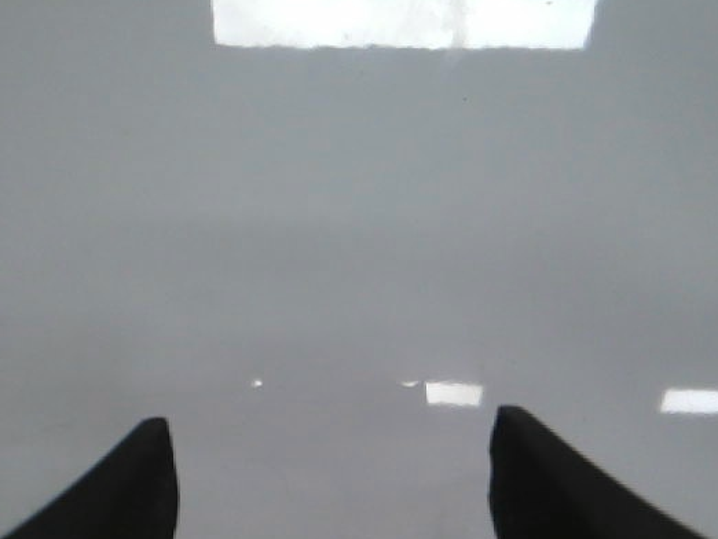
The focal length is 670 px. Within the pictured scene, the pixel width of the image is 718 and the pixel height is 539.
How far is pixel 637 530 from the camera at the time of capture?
3.07 inches

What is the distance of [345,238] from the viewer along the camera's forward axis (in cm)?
30.4

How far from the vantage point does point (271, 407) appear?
0.298 m

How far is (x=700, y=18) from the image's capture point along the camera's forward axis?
1.025 feet

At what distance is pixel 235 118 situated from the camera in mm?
304

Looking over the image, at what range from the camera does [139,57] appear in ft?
0.995

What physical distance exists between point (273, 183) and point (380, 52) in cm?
7.7

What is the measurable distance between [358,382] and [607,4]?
20.4 centimetres

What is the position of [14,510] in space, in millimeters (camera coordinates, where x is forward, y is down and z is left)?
(291, 106, 151)

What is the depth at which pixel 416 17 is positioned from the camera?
309 millimetres

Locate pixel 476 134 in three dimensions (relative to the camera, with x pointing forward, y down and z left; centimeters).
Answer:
(30.8, -6.1, -5.3)

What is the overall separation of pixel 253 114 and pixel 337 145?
4.0 cm

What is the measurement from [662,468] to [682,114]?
15.8cm

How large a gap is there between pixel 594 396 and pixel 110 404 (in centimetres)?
21.5

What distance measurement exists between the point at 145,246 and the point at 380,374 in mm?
120

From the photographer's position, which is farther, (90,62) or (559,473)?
(90,62)

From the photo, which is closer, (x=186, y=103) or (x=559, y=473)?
(x=559, y=473)

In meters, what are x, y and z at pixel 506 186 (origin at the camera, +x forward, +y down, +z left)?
(0.308, -0.038, -0.067)

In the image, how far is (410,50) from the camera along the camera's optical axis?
1.012 ft

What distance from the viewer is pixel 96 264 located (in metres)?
0.298
